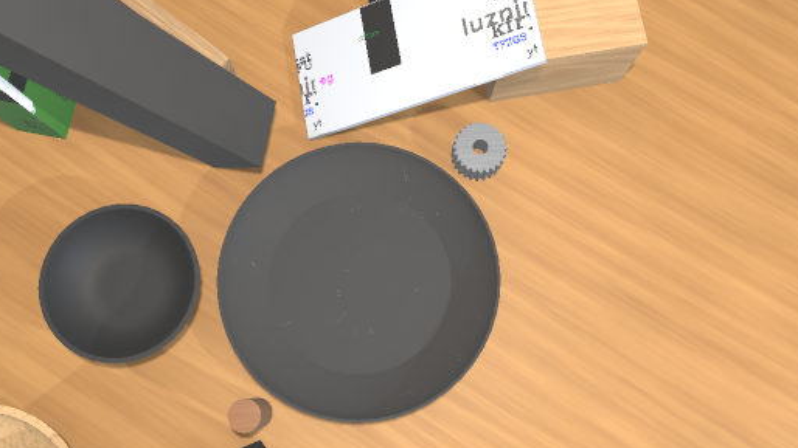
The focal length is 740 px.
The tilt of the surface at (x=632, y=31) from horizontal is 0°.
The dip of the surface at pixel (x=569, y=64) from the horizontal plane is 90°.
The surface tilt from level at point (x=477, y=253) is 32°.
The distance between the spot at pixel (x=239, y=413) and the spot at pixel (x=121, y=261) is 5.1 inches.
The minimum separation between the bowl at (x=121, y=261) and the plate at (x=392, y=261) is 0.4 inches.
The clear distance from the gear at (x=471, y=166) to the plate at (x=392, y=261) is 0.4 inches.
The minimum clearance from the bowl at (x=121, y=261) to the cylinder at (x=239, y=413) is 2.1 inches.
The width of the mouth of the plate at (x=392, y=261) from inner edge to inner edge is 6.5 inches.
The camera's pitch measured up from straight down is 13°.
